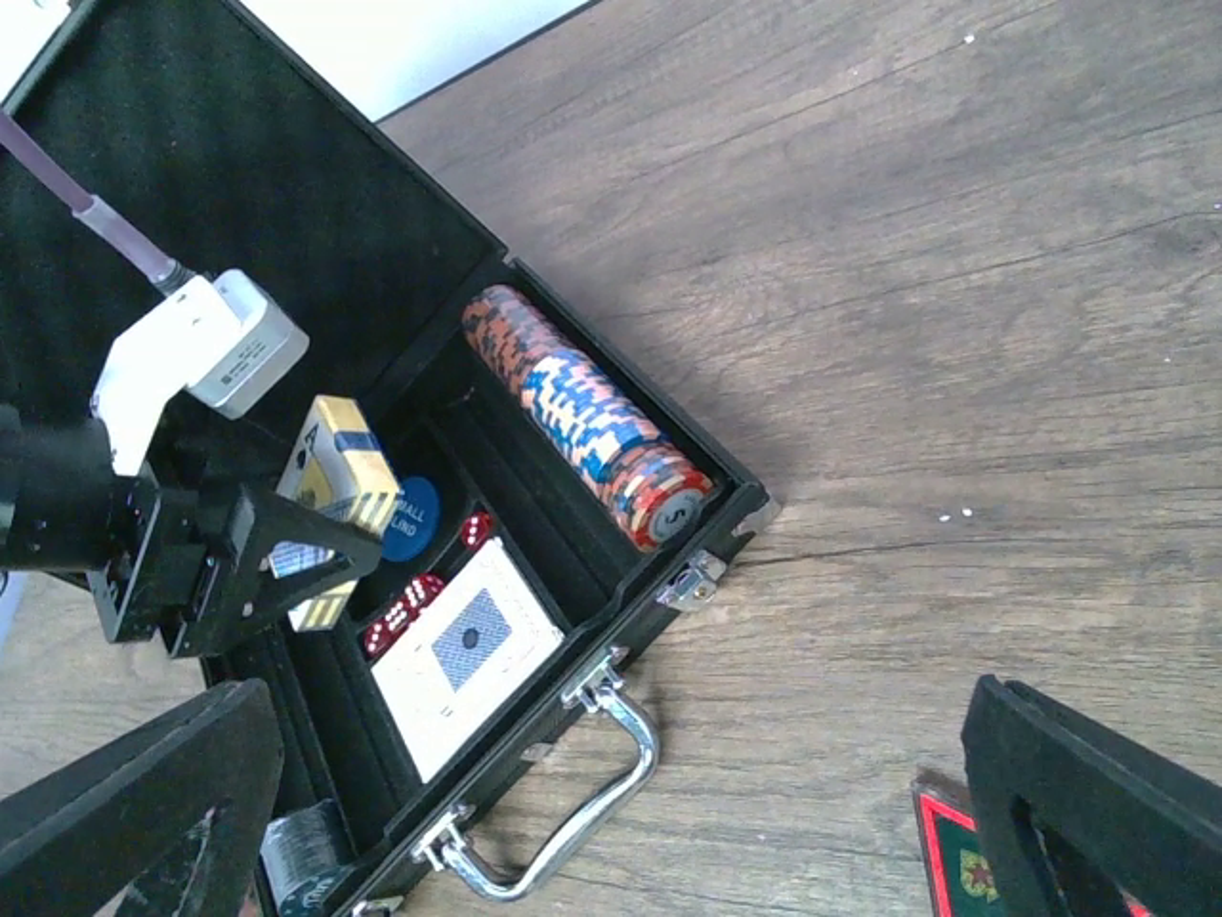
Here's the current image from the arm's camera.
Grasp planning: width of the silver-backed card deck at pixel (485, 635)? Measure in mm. Approximately 89 millimetres.
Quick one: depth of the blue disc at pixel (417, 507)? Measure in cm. Approximately 40.6 centimetres.
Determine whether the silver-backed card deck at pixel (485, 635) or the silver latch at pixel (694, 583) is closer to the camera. The silver latch.
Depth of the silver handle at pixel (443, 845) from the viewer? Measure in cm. Approximately 30.4 centimetres.
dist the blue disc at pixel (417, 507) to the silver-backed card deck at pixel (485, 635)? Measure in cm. Approximately 10.5 centimetres.
